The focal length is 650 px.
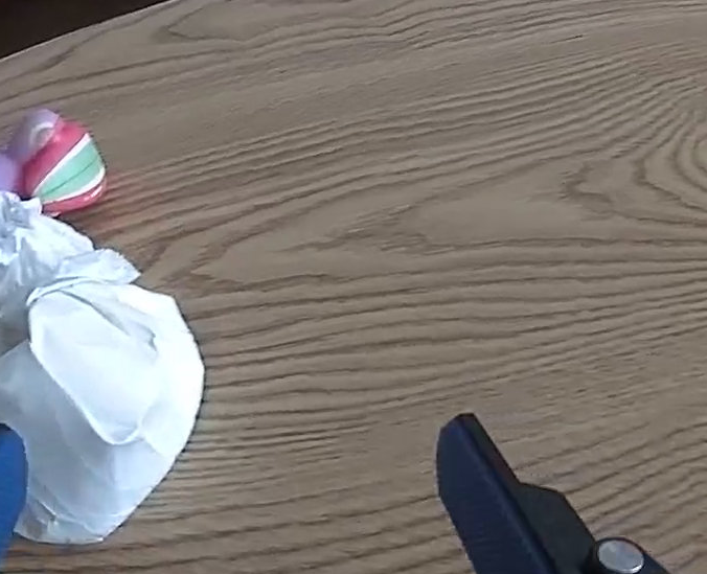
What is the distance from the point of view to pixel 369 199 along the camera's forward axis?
235mm

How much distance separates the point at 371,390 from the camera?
0.193m

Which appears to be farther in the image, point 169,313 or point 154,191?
point 154,191

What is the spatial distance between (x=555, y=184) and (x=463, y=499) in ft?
0.503

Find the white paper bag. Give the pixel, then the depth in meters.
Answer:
(95,398), 0.156 meters

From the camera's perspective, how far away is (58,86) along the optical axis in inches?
12.28

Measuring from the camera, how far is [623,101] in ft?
0.811

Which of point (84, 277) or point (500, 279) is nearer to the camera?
point (84, 277)

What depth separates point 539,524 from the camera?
0.086 metres

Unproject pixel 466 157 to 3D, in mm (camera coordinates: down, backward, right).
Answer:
(-49, -240, 44)

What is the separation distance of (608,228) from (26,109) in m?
0.292

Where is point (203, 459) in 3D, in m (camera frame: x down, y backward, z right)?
(0.053, -0.186, -0.044)

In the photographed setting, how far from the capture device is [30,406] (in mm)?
147

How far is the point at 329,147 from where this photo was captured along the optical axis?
0.253 metres

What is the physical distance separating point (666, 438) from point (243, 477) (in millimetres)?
127

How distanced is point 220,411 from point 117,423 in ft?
0.139

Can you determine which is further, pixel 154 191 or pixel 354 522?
pixel 154 191

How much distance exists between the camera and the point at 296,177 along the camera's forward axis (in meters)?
0.247
